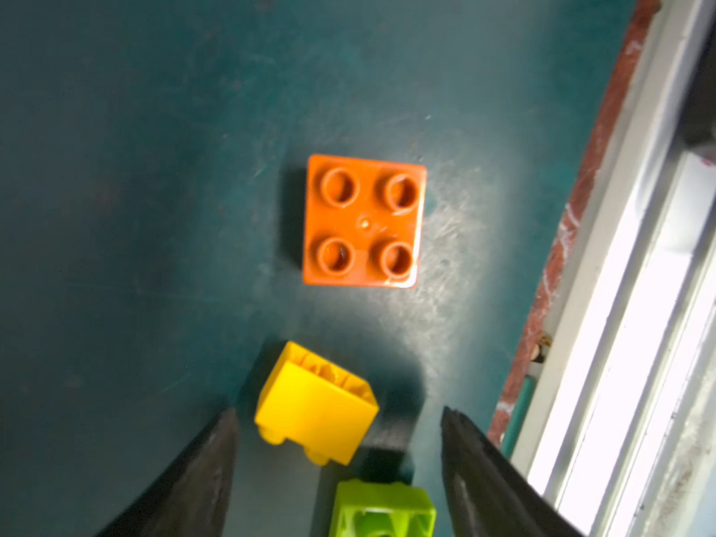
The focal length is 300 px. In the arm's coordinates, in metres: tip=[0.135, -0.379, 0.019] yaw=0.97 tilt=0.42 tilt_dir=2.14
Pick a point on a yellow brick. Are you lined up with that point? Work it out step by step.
Yellow brick: at (317, 399)
Where the gripper would land: (343, 430)
Error right in the picture ≈ -0.008 m
Error up in the picture ≈ 0.014 m
Picture right, in the arm's axes = (cos(yaw), sin(yaw)) = (cos(0.97), sin(0.97)) = (0.565, 0.825)
Picture up, in the arm's axes = (-sin(yaw), cos(yaw)) = (-0.825, 0.565)
Move = error right · picture right + error up · picture up = -0.008 · (0.565, 0.825) + 0.014 · (-0.825, 0.565) = (-0.016, 0.001) m
New position = tip + move = (0.135, -0.379) + (-0.016, 0.001) = (0.119, -0.378) m
Length of the move = √((-0.016)² + 0.001²) = 0.016 m
Lined up (within 0.02 m)? 0.016 < 0.02, so yes
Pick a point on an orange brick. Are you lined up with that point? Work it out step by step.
Orange brick: at (364, 220)
Where the gripper would land: (343, 430)
Error right in the picture ≈ 0.004 m
Error up in the picture ≈ 0.062 m
Picture right, in the arm's axes = (cos(yaw), sin(yaw)) = (cos(0.97), sin(0.97)) = (0.565, 0.825)
Picture up, in the arm's axes = (-sin(yaw), cos(yaw)) = (-0.825, 0.565)
Move = error right · picture right + error up · picture up = 0.004 · (0.565, 0.825) + 0.062 · (-0.825, 0.565) = (-0.049, 0.038) m
New position = tip + move = (0.135, -0.379) + (-0.049, 0.038) = (0.086, -0.341) m
Length of the move = √((-0.049)² + 0.038²) = 0.062 m
Lined up (within 0.02 m)? 0.062 ≥ 0.02, so no
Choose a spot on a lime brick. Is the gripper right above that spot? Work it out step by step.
Lime brick: at (382, 509)
Where the gripper would land: (343, 430)
Error right in the picture ≈ 0.012 m
Error up in the picture ≈ -0.025 m
Picture right, in the arm's axes = (cos(yaw), sin(yaw)) = (cos(0.97), sin(0.97)) = (0.565, 0.825)
Picture up, in the arm's axes = (-sin(yaw), cos(yaw)) = (-0.825, 0.565)
Move = error right · picture right + error up · picture up = 0.012 · (0.565, 0.825) + (-0.025) · (-0.825, 0.565) = (0.027, -0.004) m
New position = tip + move = (0.135, -0.379) + (0.027, -0.004) = (0.162, -0.383) m
Length of the move = √(0.027² + (-0.004)²) = 0.027 m
Lined up (within 0.02 m)? 0.027 ≥ 0.02, so no
